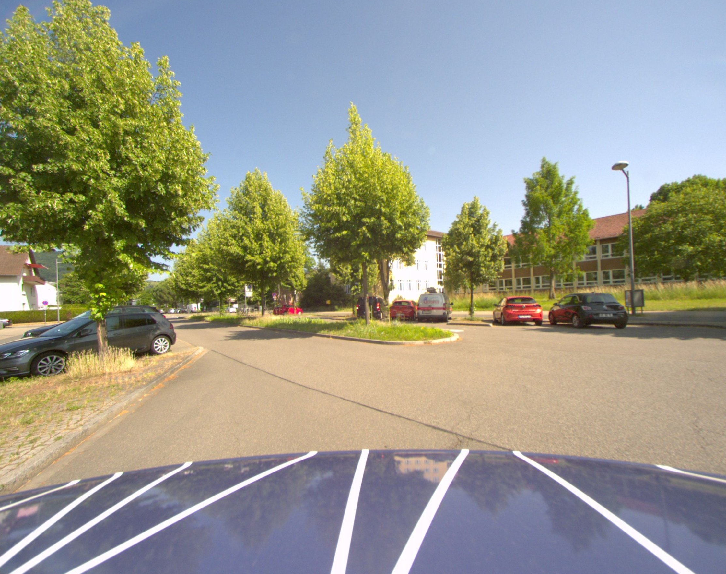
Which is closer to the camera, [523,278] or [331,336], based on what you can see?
[331,336]

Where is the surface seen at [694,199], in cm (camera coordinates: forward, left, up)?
(2411, -2694, 705)

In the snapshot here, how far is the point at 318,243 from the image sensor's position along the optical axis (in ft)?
35.8

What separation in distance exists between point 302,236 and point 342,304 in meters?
31.1

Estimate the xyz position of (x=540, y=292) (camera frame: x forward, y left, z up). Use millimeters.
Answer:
(45536, -27612, -900)

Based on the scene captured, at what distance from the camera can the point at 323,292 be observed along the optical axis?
4589 centimetres

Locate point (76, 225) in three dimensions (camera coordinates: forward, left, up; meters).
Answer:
(5.80, 5.50, 1.17)

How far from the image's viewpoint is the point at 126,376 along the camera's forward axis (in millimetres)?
6425

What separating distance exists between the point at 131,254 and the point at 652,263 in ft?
113

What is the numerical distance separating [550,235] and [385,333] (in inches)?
982

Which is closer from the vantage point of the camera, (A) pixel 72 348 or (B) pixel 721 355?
(B) pixel 721 355

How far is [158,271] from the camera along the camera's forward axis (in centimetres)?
773

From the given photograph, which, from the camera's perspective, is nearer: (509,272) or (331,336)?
(331,336)

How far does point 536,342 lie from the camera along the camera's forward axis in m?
9.06

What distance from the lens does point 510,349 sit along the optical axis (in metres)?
7.97

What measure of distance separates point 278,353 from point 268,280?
1169 cm

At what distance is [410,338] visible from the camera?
30.1ft

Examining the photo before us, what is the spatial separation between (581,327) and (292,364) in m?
11.1

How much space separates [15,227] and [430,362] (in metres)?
8.25

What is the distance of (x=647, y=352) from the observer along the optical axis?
274 inches

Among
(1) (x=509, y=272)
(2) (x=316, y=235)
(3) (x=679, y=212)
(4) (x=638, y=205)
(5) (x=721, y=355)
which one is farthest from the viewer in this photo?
(4) (x=638, y=205)

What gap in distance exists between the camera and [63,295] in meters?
70.0

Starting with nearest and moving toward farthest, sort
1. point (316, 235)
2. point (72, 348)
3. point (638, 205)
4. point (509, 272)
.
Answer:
point (72, 348), point (316, 235), point (509, 272), point (638, 205)
